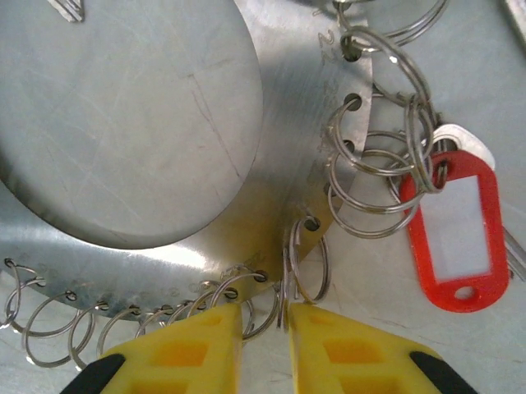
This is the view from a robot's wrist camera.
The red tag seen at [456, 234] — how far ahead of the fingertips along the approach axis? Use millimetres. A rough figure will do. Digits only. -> 8
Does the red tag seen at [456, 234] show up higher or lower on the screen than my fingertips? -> higher
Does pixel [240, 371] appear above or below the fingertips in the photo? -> below
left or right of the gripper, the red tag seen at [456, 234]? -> right
